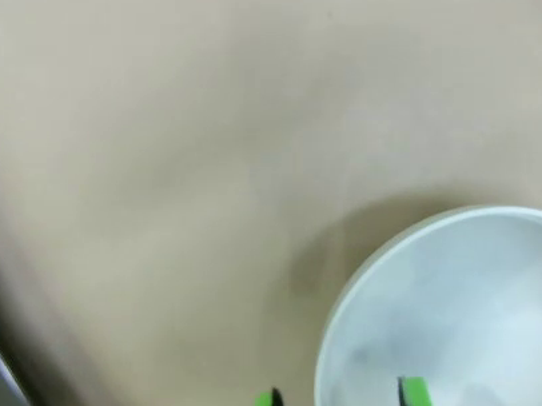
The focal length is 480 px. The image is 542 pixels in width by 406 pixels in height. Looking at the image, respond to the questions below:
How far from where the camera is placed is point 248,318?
7.14 inches

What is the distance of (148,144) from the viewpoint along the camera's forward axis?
6.74 inches

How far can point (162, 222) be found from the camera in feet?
0.572

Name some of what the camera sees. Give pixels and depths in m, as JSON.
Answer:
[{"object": "bowl", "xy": [498, 309], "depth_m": 0.154}]

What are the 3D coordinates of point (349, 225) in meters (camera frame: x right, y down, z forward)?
(0.030, 0.008, 0.184)

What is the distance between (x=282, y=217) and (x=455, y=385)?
90 millimetres

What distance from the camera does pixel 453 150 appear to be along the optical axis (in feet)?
0.605

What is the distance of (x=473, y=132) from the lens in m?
0.184

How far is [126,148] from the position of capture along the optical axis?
0.170 metres

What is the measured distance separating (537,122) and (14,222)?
8.65 inches

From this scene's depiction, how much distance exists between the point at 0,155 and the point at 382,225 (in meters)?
0.151

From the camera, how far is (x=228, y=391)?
0.186 m

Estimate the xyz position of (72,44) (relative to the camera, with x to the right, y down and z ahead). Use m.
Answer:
(-0.073, -0.058, 0.162)

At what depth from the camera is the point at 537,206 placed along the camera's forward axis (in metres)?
0.192

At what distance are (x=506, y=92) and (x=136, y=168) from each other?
15.2 centimetres
